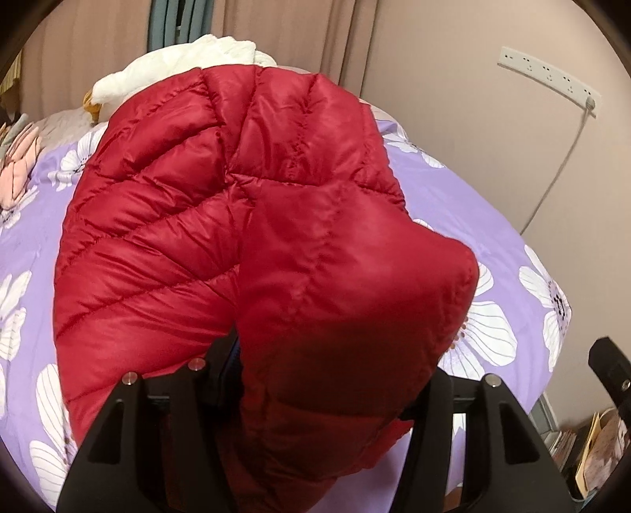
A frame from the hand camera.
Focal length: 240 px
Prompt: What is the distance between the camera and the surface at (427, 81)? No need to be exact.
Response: About 30 inches.

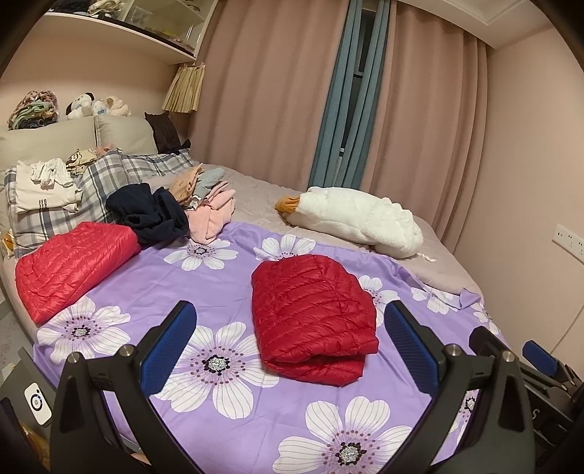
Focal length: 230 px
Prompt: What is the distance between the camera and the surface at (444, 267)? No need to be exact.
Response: About 32 inches.

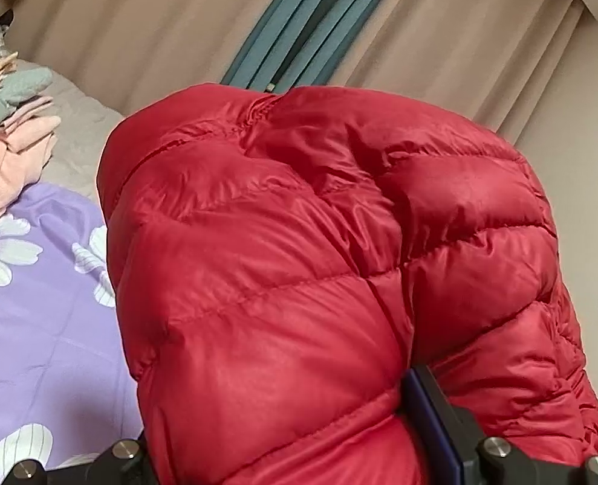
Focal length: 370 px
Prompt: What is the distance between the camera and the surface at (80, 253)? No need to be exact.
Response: About 20 inches.

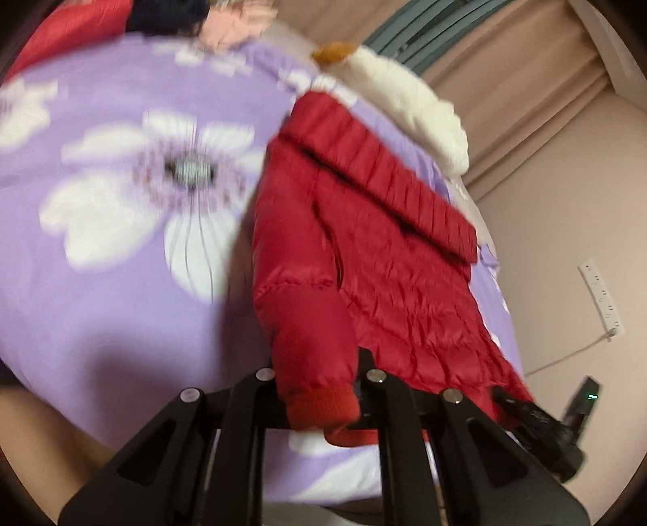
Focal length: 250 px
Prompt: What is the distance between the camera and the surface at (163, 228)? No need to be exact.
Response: About 6 inches.

